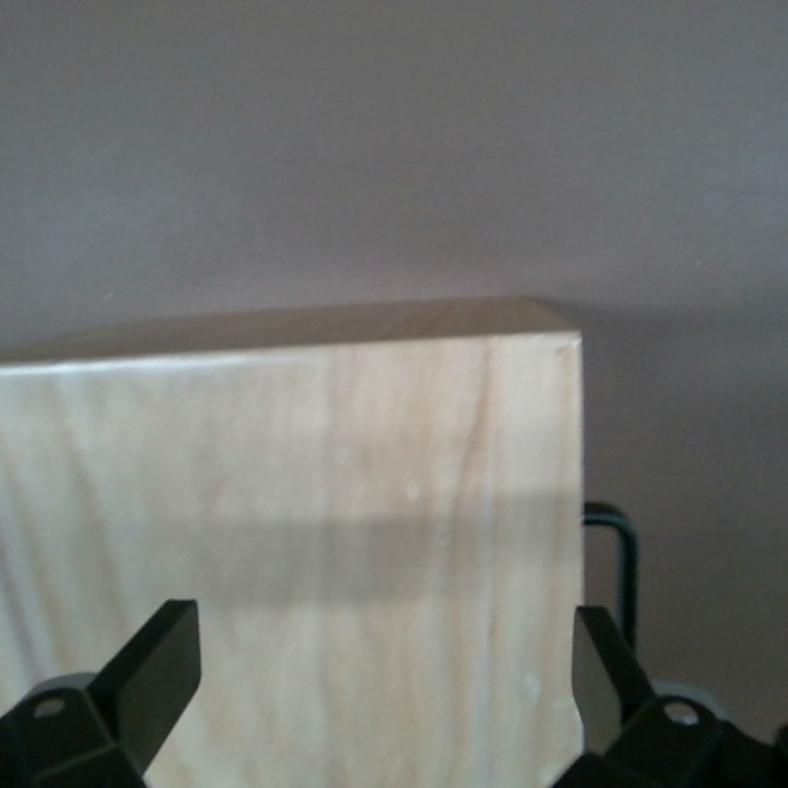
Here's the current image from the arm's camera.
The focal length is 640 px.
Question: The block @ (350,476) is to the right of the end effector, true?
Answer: No

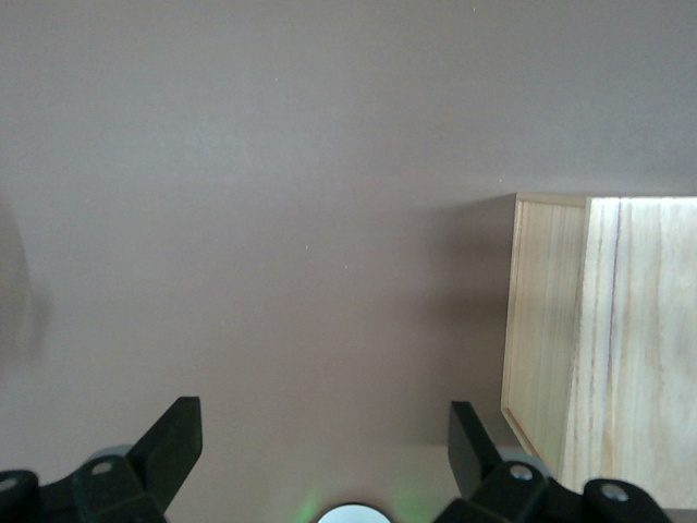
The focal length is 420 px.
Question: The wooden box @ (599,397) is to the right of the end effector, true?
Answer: Yes

